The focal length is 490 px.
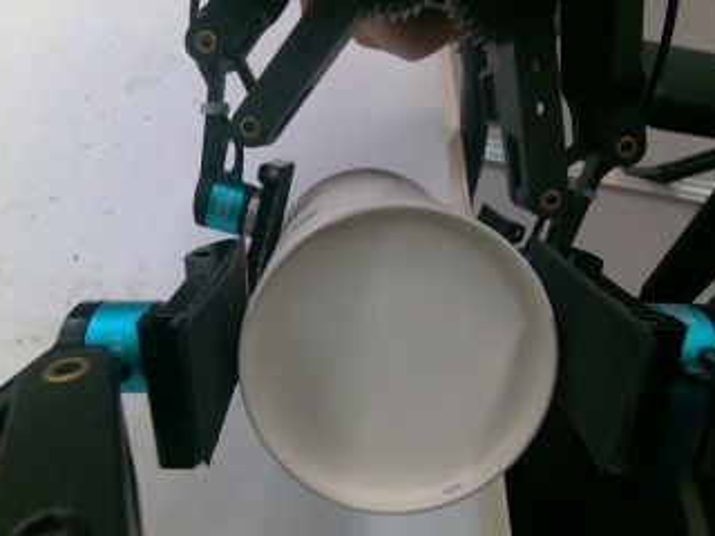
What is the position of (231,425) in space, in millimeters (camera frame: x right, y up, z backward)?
(-54, -67, -205)

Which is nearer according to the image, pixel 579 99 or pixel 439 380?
pixel 439 380

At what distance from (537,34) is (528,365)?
8.0 centimetres

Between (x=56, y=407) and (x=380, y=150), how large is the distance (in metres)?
0.278

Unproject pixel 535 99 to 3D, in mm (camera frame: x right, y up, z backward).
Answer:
(44, 42, -122)

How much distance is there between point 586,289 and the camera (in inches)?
3.43

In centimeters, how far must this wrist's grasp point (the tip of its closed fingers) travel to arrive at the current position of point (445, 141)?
23.9

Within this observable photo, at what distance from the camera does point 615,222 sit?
1101 mm

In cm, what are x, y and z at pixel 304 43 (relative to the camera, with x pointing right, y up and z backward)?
(-1.3, 5.4, -11.6)

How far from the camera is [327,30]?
117mm

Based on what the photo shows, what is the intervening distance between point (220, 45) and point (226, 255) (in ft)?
0.182

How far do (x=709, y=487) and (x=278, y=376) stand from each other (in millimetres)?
66

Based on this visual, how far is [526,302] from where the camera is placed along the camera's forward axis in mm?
84

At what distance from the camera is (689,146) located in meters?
1.248

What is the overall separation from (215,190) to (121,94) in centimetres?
24.0

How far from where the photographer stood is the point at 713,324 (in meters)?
0.082

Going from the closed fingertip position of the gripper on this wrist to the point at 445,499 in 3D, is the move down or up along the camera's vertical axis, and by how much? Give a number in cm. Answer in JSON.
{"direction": "down", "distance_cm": 3.4}

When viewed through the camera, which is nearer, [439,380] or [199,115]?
[439,380]

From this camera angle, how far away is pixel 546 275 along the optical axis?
0.099 m

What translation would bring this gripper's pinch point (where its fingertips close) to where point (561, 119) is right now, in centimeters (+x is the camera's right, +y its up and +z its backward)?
(4.5, 4.5, -1.1)

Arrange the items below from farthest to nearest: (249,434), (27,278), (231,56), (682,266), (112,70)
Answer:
(682,266) > (112,70) > (27,278) > (249,434) > (231,56)

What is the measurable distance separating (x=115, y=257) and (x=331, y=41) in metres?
0.179

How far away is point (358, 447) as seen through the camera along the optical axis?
87 millimetres

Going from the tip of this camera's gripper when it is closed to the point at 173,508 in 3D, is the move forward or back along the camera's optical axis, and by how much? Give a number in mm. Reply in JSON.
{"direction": "forward", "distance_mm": 70}

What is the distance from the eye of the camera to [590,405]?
84 mm

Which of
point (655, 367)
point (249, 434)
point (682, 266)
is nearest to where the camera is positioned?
point (655, 367)

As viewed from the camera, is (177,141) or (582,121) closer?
(582,121)
